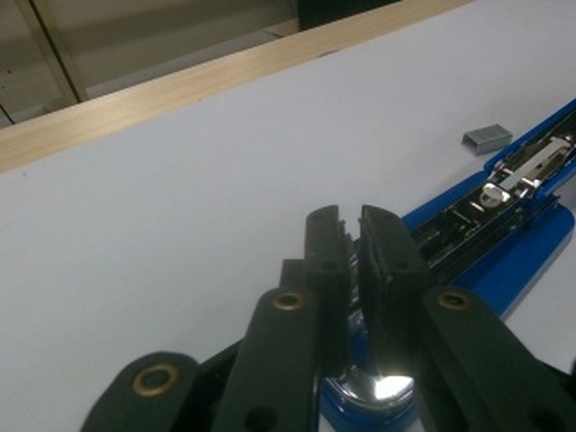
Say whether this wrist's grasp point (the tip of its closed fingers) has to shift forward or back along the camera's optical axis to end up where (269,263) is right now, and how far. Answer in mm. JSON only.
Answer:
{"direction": "forward", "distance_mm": 51}

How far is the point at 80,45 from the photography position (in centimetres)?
118.8

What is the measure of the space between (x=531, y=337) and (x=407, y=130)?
135 millimetres

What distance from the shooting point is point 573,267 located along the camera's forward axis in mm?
152

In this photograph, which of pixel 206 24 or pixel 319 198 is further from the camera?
pixel 206 24

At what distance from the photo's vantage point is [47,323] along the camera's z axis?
0.495 feet

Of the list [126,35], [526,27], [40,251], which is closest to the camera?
[40,251]

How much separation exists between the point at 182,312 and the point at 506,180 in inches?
5.27

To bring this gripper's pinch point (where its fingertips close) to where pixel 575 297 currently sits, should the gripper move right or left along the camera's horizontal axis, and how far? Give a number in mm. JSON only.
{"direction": "right", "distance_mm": 93}

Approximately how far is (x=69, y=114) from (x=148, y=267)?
20.6cm

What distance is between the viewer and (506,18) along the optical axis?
35.1 cm

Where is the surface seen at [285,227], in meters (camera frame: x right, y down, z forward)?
(-0.001, 0.005, 0.178)

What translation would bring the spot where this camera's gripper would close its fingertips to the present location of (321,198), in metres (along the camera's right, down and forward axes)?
(0.000, -0.016, 0.078)

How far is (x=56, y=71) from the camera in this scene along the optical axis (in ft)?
3.876

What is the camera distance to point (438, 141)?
220 millimetres

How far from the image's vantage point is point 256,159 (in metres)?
0.217

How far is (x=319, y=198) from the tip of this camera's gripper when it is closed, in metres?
0.080

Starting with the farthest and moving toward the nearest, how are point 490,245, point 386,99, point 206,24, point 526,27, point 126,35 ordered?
point 206,24
point 126,35
point 526,27
point 386,99
point 490,245

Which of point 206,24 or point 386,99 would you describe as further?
point 206,24

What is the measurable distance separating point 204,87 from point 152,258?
8.05 inches

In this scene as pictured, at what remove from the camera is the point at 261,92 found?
27.1 cm

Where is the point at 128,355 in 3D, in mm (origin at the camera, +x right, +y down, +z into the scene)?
(-55, 49, 139)

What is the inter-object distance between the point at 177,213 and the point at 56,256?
0.174 feet

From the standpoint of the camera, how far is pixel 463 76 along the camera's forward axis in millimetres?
274

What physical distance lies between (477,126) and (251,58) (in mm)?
223

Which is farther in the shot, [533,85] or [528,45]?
[528,45]

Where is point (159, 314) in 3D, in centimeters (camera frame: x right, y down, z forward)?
(-4.8, 3.7, 15.0)
